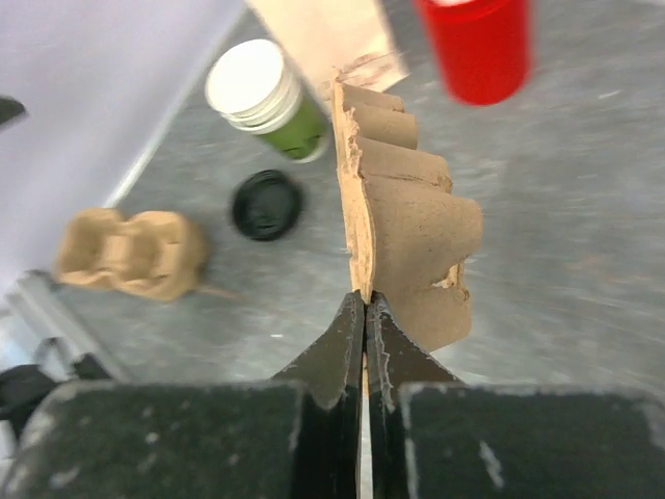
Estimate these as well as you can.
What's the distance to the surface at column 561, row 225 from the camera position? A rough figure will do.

17 inches

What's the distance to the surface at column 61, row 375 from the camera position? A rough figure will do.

26 inches

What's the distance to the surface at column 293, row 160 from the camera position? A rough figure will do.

24 inches

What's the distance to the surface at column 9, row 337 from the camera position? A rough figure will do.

29 inches

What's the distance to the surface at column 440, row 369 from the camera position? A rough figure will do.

3 inches

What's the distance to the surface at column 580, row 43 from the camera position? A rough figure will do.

19 inches

